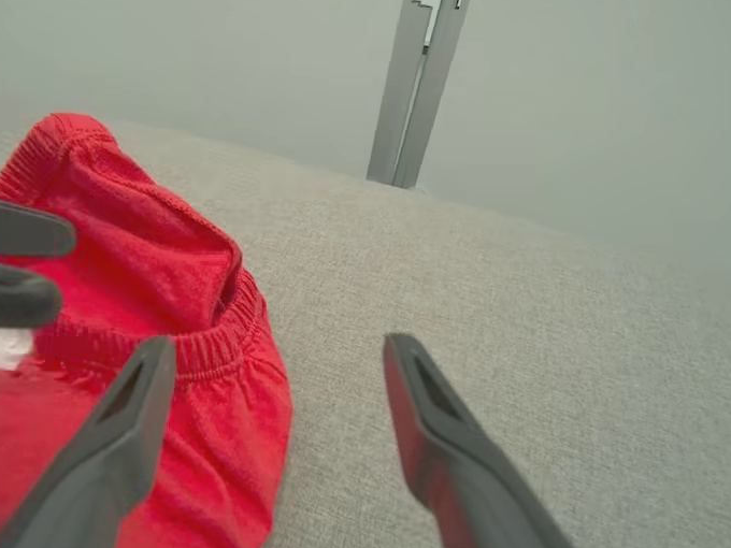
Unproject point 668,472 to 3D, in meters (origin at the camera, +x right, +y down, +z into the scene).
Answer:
(0.127, 0.085, 0.245)

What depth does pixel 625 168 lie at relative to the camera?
69.4cm

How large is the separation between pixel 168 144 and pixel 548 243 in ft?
1.01

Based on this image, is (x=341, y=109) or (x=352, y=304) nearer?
(x=352, y=304)

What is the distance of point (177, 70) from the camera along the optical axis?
72.9 centimetres

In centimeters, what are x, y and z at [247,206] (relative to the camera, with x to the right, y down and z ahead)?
(-7.9, -4.6, 35.7)

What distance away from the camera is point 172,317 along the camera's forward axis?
0.594ft

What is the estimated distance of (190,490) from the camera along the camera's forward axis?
152mm

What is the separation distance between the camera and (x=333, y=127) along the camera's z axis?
73.2 cm

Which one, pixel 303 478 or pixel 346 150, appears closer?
pixel 303 478

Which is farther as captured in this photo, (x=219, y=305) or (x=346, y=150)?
(x=346, y=150)

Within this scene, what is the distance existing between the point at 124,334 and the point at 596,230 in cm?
68.1

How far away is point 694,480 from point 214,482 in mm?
204

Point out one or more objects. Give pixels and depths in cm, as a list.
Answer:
- shorts (131, 236): 18.5 cm

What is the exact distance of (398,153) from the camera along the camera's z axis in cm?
73.9

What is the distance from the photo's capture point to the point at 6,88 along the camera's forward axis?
0.79 m

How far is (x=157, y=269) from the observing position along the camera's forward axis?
18.2cm

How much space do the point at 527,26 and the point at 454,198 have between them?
0.22 m
